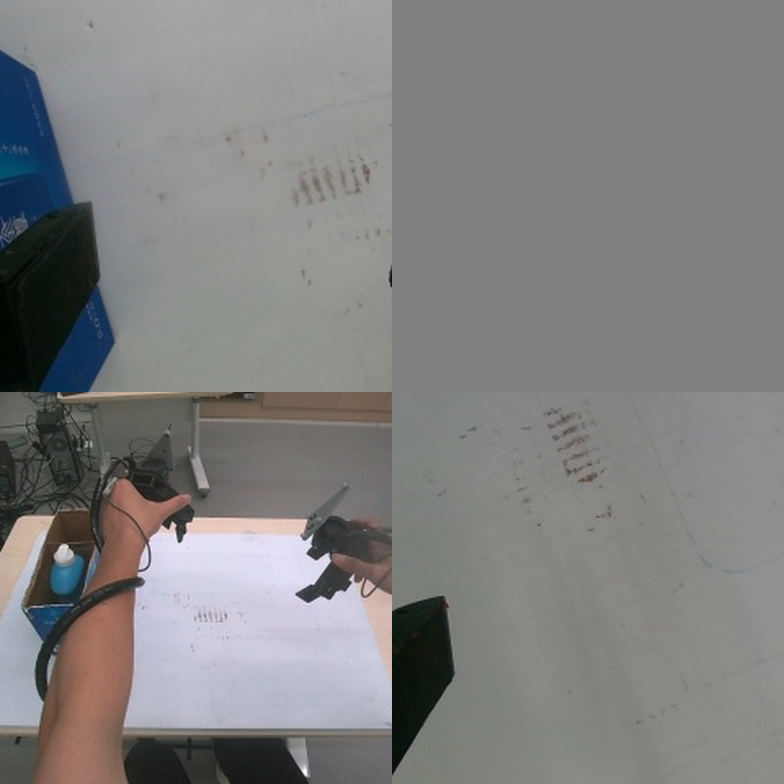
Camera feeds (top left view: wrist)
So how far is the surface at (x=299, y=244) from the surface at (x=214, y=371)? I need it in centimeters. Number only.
14.2
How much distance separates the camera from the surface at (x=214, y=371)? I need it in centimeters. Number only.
32.6
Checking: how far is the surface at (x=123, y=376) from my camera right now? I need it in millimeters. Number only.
328
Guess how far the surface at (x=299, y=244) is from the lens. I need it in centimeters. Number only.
31.4
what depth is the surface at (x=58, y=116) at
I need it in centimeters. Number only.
30.6
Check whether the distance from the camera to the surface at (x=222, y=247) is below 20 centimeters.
Nope
